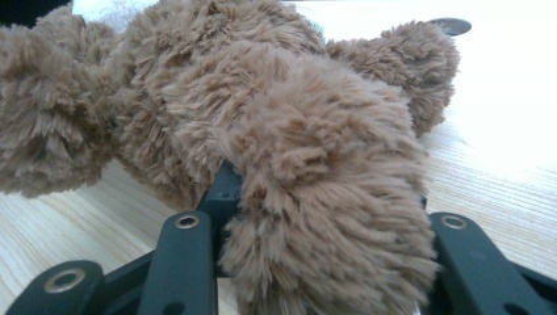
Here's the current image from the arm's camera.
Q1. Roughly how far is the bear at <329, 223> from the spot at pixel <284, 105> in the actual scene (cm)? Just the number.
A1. 3.5

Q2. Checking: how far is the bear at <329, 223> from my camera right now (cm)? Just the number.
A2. 6.5

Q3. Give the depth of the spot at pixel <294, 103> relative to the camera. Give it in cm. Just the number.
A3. 8.1

